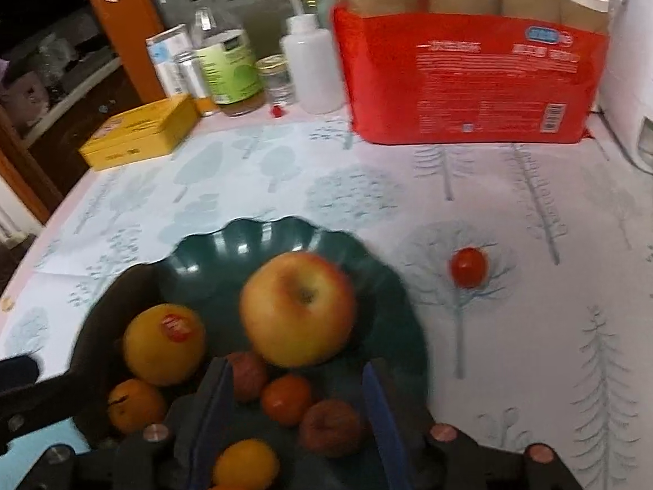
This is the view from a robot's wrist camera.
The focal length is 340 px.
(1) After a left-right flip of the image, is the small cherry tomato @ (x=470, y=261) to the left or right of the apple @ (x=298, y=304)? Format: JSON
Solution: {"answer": "left"}
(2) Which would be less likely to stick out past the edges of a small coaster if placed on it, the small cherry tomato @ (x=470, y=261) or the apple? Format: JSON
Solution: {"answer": "the small cherry tomato"}
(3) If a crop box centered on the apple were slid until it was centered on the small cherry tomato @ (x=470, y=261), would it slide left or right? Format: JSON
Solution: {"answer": "right"}
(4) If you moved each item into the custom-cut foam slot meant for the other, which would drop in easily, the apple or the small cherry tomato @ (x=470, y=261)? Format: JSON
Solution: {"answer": "the small cherry tomato"}
